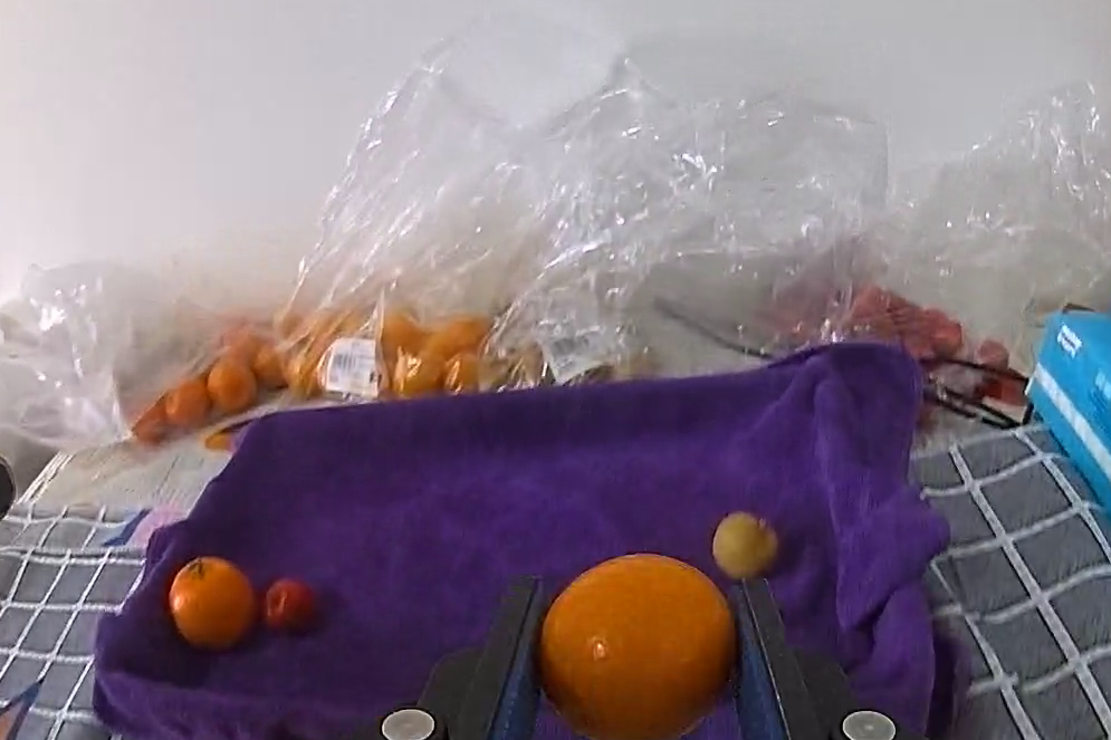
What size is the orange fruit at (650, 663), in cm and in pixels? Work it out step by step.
Actual size ~ 2.9 cm
Edge pixels: (571, 584), (703, 716)
Apparent size = sqrt((703 - 571)**2 + (716 - 584)**2) = 187 px
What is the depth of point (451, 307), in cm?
44.5
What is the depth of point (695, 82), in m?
0.44
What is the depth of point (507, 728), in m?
0.08
